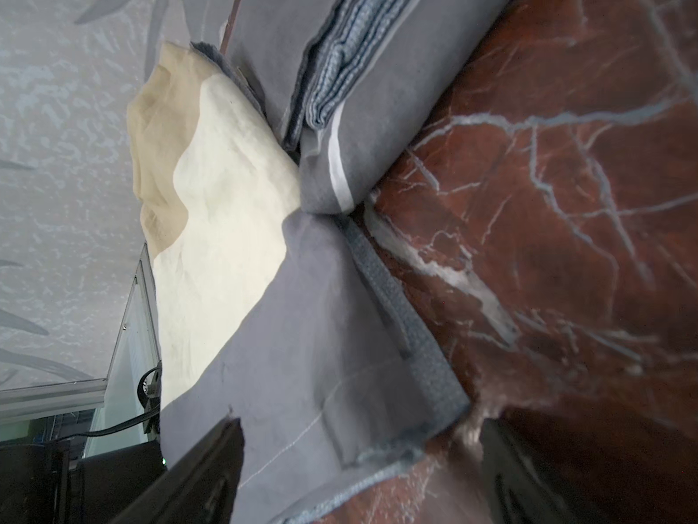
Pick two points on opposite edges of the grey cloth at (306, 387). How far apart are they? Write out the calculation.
True span ≈ 10.7 cm
Edge pixels: (241, 325), (396, 473)
Span in the image = √((396 − 241)² + (473 − 325)²) = 214 px
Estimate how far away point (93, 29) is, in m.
0.32
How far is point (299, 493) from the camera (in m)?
0.13
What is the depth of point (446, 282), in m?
0.11
